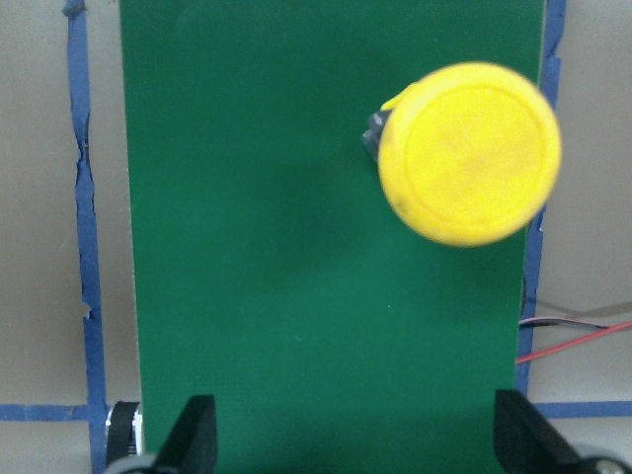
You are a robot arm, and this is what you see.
(1) Checking: how far is pixel column 113, row 446 from my camera right now (cm)? Just the number.
Solution: 20.9
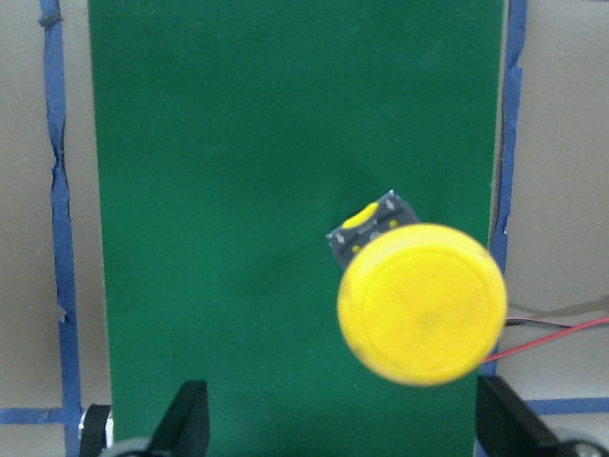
(2) Checking: how far is pixel column 266, row 174 from my camera right now (cm)? Just the number.
Solution: 16.5
